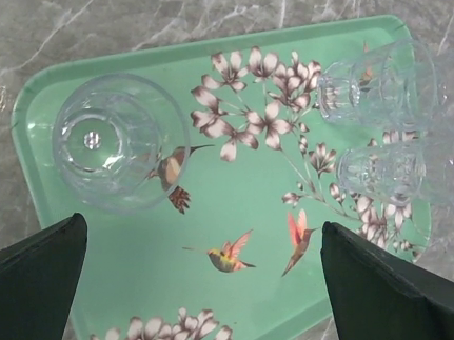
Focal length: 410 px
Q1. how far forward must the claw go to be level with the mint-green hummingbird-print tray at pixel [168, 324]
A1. About 0.054 m along the axis.

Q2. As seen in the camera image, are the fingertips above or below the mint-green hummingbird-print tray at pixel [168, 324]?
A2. The fingertips appear above the mint-green hummingbird-print tray at pixel [168, 324] in the camera image.

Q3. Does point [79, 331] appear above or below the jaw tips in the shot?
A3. In the shot, point [79, 331] is below the jaw tips.

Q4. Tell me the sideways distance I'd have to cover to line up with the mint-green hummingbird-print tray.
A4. Just about 0.040 m left.

